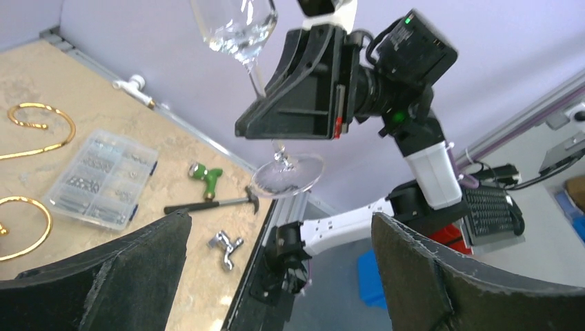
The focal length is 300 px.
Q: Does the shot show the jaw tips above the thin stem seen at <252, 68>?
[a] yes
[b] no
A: [b]
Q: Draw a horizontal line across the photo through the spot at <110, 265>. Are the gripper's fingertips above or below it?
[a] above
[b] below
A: [a]
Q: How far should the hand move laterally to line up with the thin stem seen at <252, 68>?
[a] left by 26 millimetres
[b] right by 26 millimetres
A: [a]
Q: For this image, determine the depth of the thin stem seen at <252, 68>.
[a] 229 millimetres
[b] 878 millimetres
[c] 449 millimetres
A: [a]
